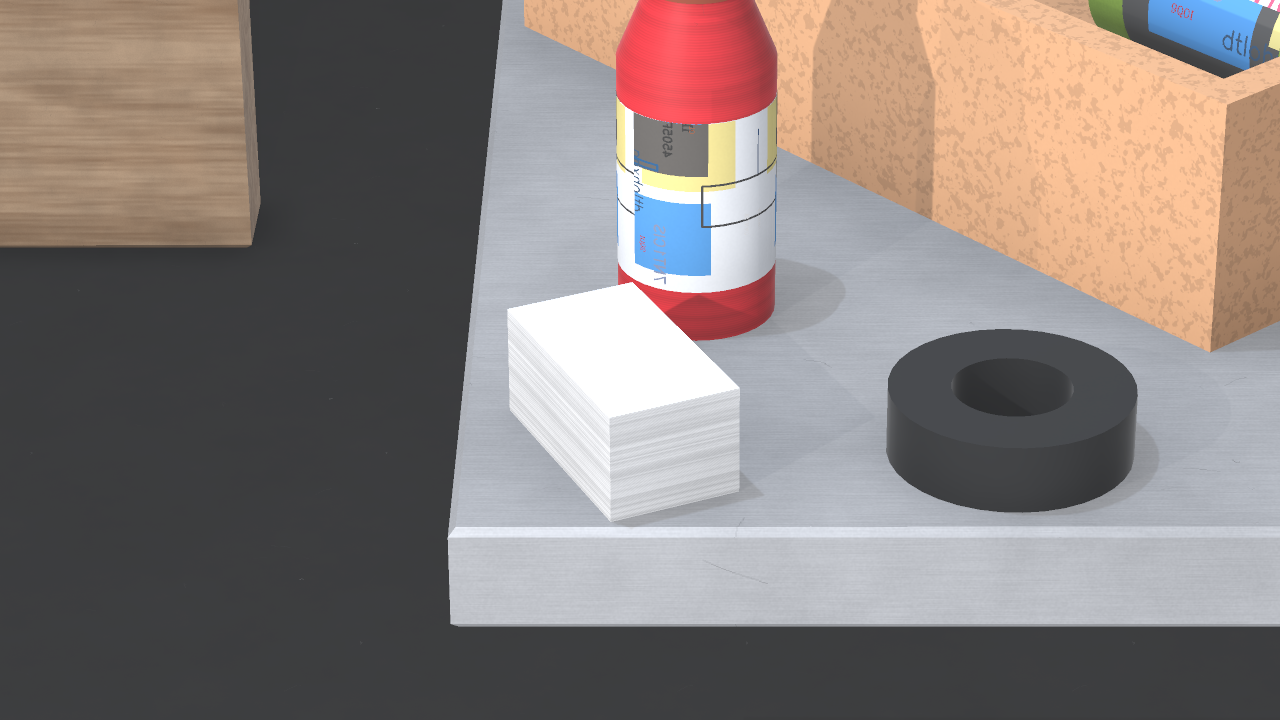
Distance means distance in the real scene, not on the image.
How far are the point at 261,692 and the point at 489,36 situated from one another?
3.315ft

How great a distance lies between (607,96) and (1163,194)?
0.224m

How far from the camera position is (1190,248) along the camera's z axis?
111.4 centimetres

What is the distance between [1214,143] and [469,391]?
0.695 ft

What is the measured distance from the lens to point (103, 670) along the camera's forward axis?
2.531m

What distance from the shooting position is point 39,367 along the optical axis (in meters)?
2.883

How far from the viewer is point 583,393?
1041 millimetres

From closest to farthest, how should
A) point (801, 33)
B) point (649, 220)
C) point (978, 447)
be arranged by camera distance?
point (978, 447)
point (649, 220)
point (801, 33)

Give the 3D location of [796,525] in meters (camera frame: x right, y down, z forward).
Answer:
(0.040, 0.042, 1.040)

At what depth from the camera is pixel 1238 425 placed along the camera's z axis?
1085 mm

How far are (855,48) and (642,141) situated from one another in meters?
0.115

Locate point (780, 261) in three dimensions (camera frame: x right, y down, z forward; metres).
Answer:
(0.041, -0.028, 1.172)

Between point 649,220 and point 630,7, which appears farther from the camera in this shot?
point 630,7

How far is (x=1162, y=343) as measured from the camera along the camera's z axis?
1126 mm

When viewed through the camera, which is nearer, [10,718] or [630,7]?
[630,7]

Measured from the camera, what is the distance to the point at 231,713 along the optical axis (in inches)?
97.93

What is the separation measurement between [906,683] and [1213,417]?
4.709 feet

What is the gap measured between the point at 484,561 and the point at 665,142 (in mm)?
134

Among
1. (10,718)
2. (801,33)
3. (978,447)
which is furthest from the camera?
(10,718)

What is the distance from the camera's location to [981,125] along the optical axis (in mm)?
1165

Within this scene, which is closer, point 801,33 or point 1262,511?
point 1262,511

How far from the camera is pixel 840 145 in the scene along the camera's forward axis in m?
1.217

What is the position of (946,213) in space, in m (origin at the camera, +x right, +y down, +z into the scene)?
(0.090, -0.043, 1.189)
